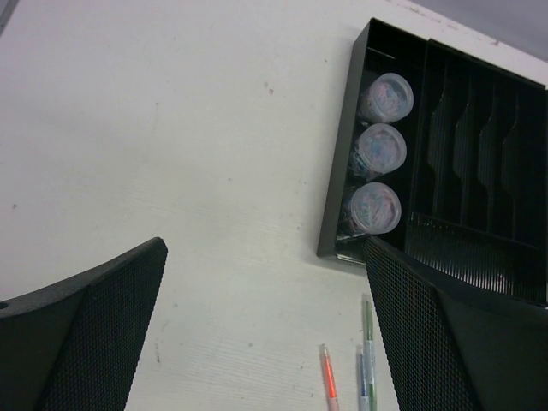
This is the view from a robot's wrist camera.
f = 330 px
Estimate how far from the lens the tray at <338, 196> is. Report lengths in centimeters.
roughly 38.2cm
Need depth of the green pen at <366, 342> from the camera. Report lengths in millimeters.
roughly 398mm
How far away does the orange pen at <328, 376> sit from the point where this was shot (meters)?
roughly 0.377m
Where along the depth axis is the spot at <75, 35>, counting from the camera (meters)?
roughly 0.385m
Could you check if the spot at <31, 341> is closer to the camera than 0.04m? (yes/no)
no
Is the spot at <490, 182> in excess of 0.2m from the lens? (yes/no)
yes
